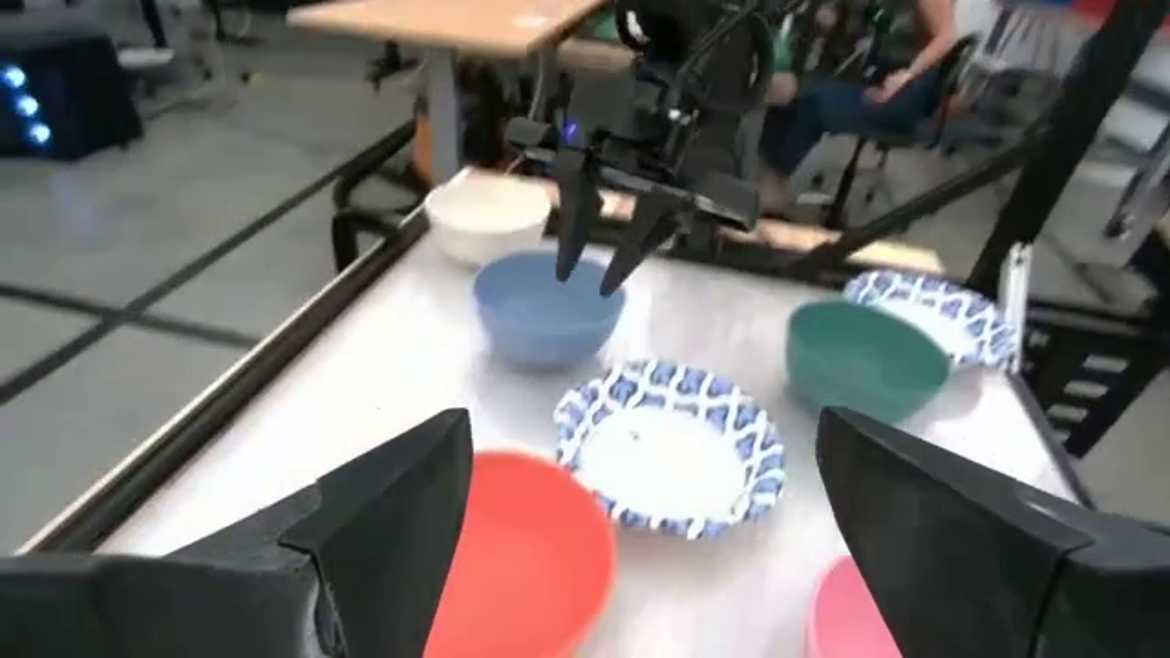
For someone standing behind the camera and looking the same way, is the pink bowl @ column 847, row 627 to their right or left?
right
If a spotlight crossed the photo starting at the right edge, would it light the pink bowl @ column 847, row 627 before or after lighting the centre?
before
